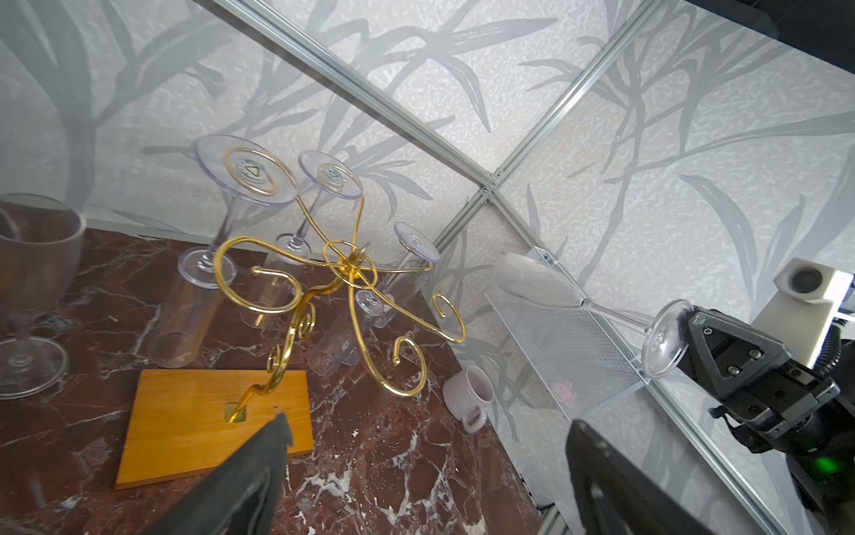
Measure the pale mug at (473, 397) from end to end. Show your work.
True span ≈ 12.0 cm
Endpoints: (451, 412), (492, 385)
Apparent span = sqrt((492 - 451)^2 + (412 - 385)^2) = 49 px
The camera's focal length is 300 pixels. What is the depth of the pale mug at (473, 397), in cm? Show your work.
Depth = focal length * true span / apparent span = 300 * 12.0 / 49 = 73.5 cm
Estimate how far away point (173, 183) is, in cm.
51.2
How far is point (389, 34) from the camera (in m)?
0.509
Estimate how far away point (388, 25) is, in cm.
49.8
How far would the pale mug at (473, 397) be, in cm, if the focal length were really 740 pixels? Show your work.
Depth = focal length * true span / apparent span = 740 * 12.0 / 49 = 181.2 cm
